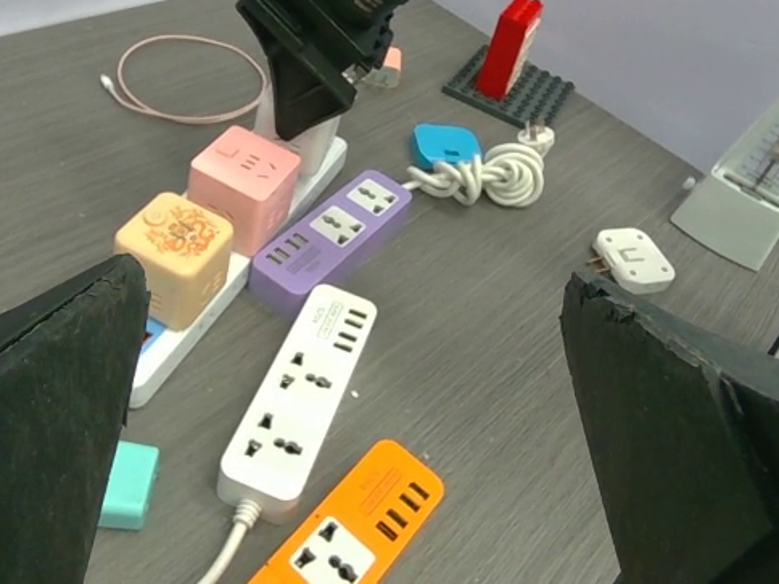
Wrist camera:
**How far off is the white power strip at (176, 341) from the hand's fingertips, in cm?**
~32.1 cm.

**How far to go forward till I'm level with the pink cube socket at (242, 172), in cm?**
~24.0 cm.

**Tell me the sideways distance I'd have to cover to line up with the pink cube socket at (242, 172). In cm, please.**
Left 8.3 cm.

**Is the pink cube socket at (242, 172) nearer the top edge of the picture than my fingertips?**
Yes.

